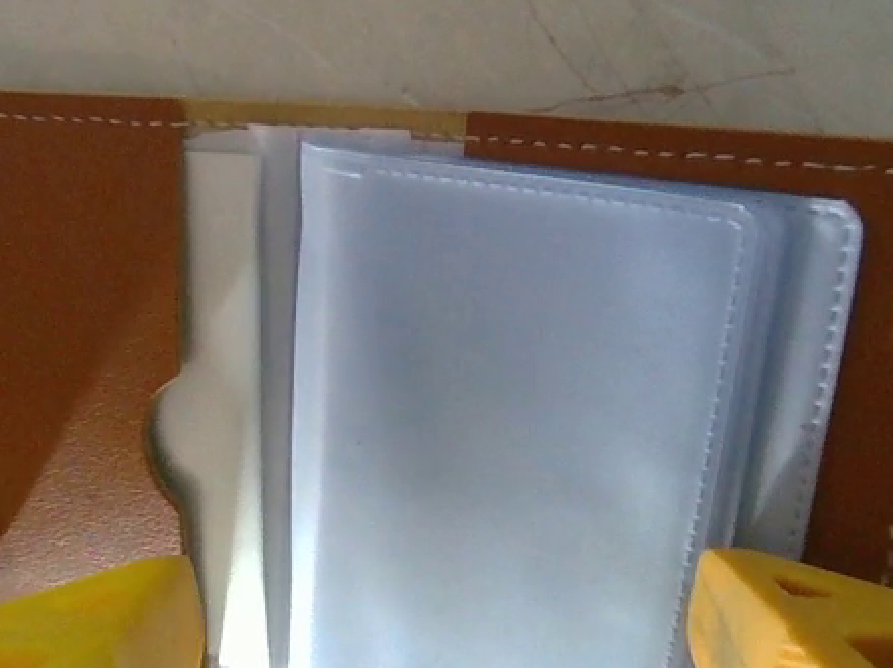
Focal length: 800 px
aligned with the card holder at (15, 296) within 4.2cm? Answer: no
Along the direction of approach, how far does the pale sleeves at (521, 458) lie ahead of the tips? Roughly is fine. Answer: around 1cm
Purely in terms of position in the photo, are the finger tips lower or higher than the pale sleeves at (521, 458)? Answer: lower
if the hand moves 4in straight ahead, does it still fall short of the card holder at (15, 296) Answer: no
